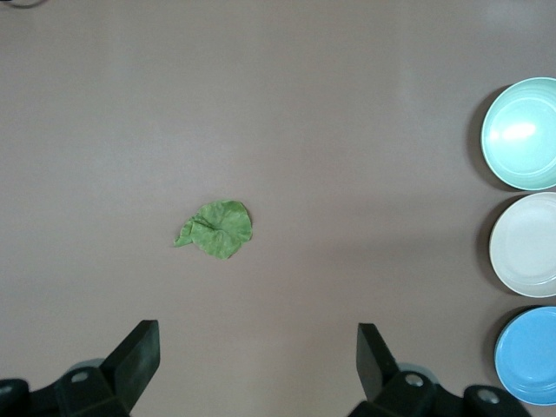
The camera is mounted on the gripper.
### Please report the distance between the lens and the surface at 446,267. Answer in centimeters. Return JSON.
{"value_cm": 64.3}

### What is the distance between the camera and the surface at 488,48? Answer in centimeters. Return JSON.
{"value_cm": 61.4}

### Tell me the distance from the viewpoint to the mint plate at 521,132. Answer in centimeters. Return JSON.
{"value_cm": 61.7}

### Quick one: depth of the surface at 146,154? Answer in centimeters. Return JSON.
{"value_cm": 62.0}

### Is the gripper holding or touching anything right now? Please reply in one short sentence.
No, the gripper isn't holding or touching anything.

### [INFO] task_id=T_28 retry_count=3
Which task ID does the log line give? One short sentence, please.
The task ID is T_28.

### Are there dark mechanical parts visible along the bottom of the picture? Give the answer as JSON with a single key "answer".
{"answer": "yes"}

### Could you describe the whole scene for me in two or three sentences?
A crumpled green leaf lies by itself on a plain greyish surface. Along the right edge are three round dishes, coloured mint, white and blue, each partly cut off by the frame. Two dark gripper parts reach in from the bottom of the view.

